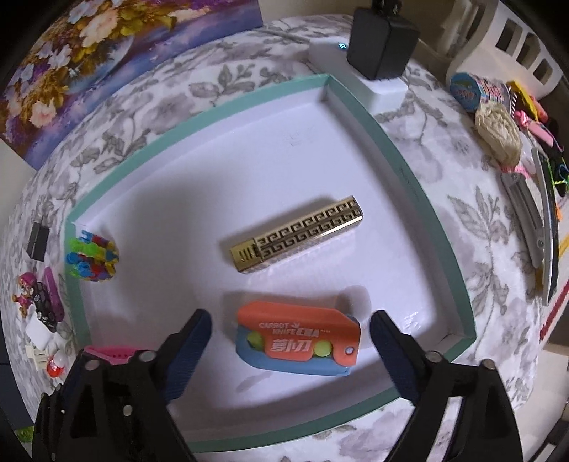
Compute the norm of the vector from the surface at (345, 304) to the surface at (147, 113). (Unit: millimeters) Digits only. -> 288
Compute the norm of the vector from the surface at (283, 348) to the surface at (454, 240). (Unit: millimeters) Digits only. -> 150
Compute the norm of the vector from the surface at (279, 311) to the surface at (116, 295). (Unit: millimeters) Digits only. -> 148
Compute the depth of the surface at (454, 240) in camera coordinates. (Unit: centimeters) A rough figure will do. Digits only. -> 14
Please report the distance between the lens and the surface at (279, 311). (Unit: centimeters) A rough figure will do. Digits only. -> 12
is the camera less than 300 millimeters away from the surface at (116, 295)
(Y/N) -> Y
